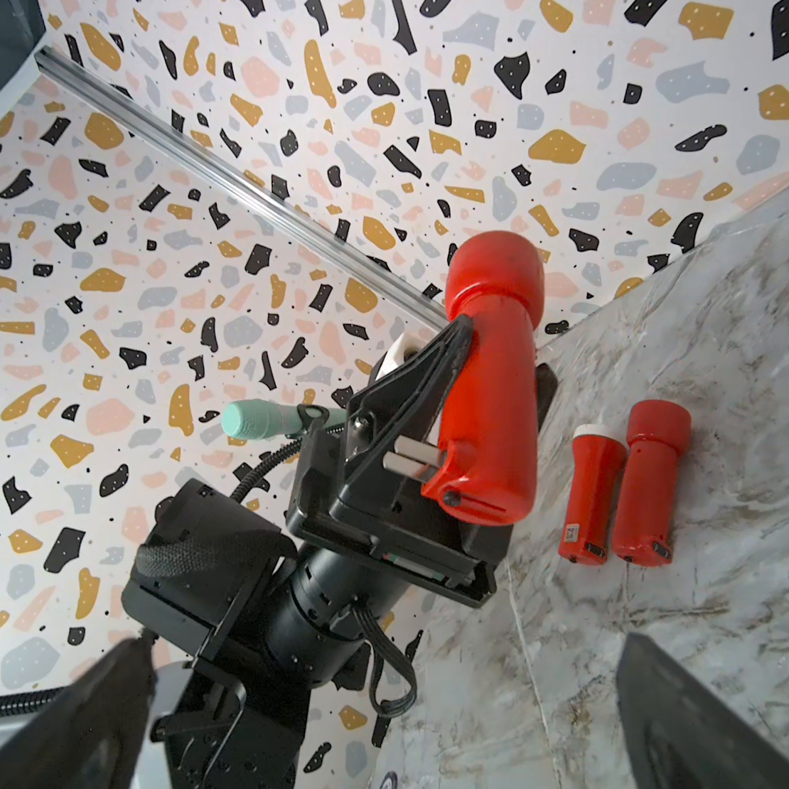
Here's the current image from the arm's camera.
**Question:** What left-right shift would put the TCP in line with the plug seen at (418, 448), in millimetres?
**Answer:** Looks like 12 millimetres to the right.

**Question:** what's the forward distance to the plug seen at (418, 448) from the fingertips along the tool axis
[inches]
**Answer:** 3.4 inches in the pointing direction.

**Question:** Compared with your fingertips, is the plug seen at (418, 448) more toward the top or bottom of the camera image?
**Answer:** The plug seen at (418, 448) is closer to the top edge than the fingertips.

